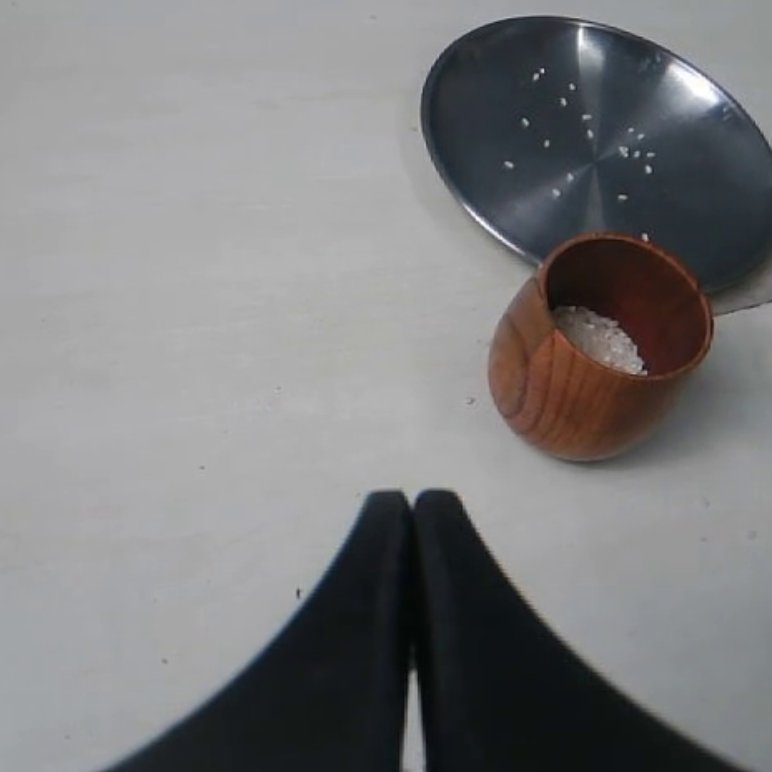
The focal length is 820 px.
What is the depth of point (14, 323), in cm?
33.6
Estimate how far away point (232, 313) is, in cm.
35.9
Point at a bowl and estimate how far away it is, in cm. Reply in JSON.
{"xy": [579, 410], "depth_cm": 30.0}
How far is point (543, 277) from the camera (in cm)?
30.7
